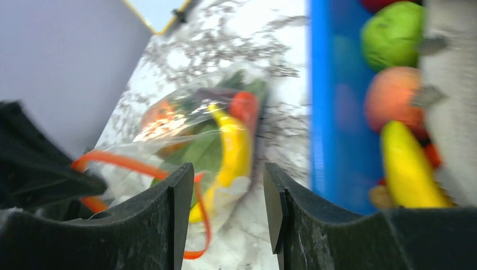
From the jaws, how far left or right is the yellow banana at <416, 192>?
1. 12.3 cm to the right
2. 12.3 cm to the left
1. 12.3 cm to the right
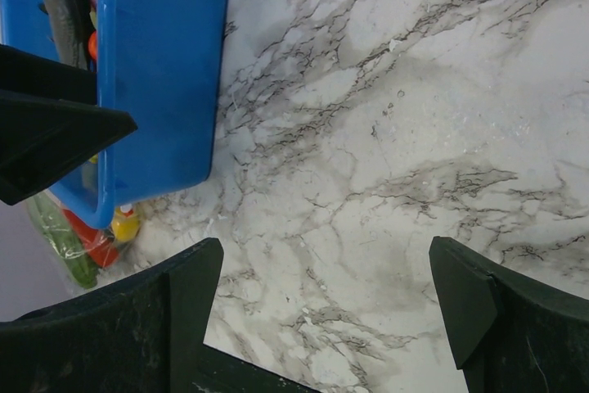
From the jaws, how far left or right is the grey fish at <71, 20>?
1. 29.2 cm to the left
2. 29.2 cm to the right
1. 29.2 cm to the left
